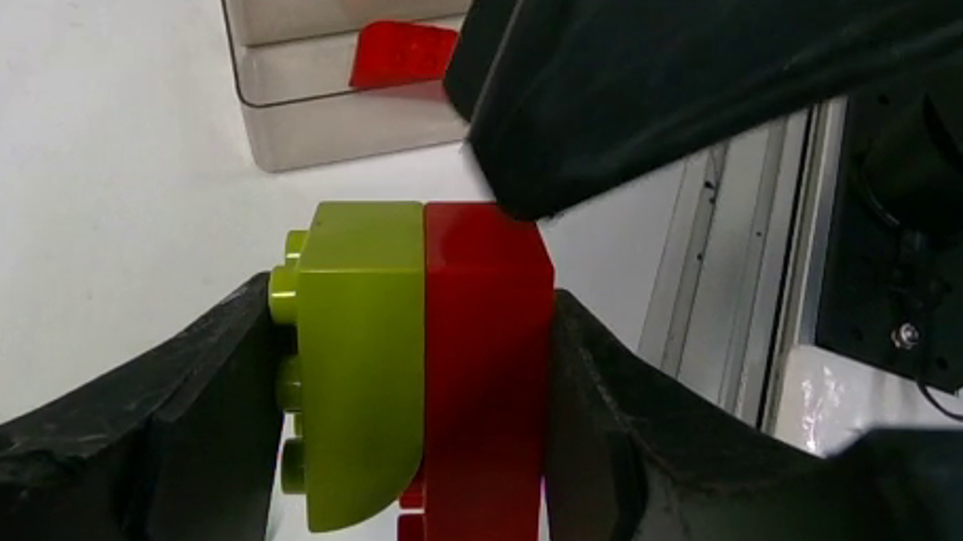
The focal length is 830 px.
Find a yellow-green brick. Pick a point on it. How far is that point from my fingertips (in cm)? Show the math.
Where the fingertips would meet: pixel (411, 305), depth ≈ 14.9 cm
Yellow-green brick: pixel (349, 288), depth ≈ 12.2 cm
Ahead = object depth − fingertip depth = 12.2 − 14.9 = -2.7 cm
Right of the fingertips ≈ -0.8 cm
Down from the fingertips ≈ -0.6 cm
Straight-line distance = √(ahead² + right² + down²) = √((-2.7)² + (-0.8)² + (-0.6)²) = 2.9 cm
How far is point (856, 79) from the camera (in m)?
0.084
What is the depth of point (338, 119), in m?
0.373
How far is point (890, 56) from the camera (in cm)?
8.3
